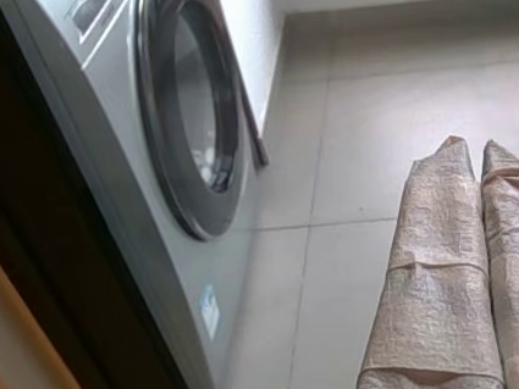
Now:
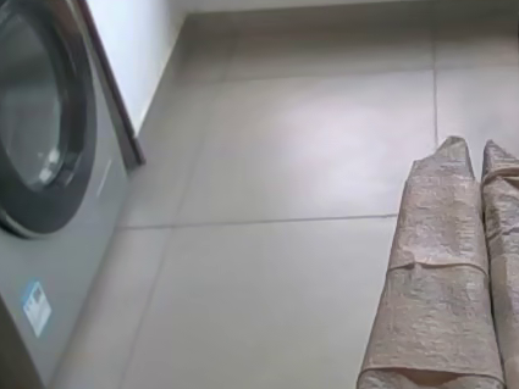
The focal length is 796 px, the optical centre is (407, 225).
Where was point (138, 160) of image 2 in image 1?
[262, 161]
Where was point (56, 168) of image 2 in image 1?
[216, 169]
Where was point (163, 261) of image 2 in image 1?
[304, 261]
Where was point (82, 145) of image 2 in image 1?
[236, 146]
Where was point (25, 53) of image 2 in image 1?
[189, 54]
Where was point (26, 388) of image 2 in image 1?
out of view
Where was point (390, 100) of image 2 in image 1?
[505, 90]
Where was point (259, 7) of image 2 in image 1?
[357, 6]
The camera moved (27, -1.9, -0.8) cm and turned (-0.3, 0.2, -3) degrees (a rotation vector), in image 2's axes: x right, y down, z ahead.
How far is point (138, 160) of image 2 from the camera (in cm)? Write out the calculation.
Same point in image 1: (262, 161)
Lens distortion: small
Corrected for the turn = (262, 161) rotated by (0.3, -0.2, 3) degrees = (263, 149)
Disparity in x = 263 - 138 = 125 px
Pixels from centre = 263 - 407 = -144 px
Depth = (focal length · move right - pixels from centre · move ahead) / disparity = (796 · 27 - (-144) · (-0.8)) / 125 = (21492 - 115.2) / 125 = 21376.8 / 125 = 171.0 cm
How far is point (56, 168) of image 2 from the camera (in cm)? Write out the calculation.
Same point in image 1: (216, 169)
Lens distortion: small
Corrected for the turn = (216, 169) rotated by (0.3, -0.2, 3) degrees = (216, 155)
Disparity in x = 216 - 56 = 160 px
Pixels from centre = 216 - 407 = -191 px
Depth = (focal length · move right - pixels from centre · move ahead) / disparity = (796 · 27 - (-191) · (-0.8)) / 160 = (21492 - 152.8) / 160 = 21339.2 / 160 = 133.4 cm
